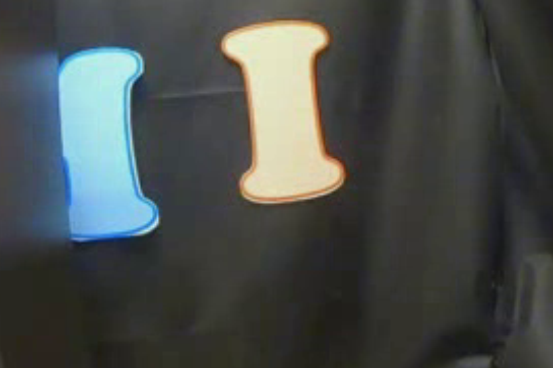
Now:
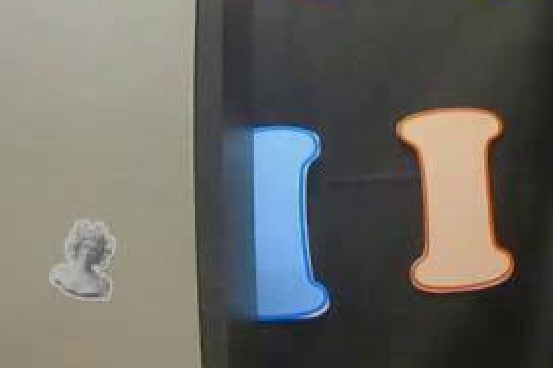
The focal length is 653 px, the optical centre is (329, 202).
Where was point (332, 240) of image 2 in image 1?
[159, 157]
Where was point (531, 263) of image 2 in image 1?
[366, 174]
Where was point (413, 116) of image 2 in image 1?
[237, 32]
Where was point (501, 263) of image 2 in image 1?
[331, 173]
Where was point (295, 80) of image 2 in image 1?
[120, 3]
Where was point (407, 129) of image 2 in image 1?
[231, 44]
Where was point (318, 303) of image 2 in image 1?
[146, 220]
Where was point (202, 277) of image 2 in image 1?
out of view
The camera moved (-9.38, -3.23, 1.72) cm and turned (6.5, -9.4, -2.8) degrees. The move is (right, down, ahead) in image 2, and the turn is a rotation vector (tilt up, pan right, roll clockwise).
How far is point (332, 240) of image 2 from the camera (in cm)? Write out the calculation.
Same point in image 1: (159, 157)
Lens distortion: too large to triangulate
Estimated depth: about 91.1 cm
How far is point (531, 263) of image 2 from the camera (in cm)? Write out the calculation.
Same point in image 1: (366, 174)
Lens distortion: too large to triangulate
Estimated depth: about 95.3 cm
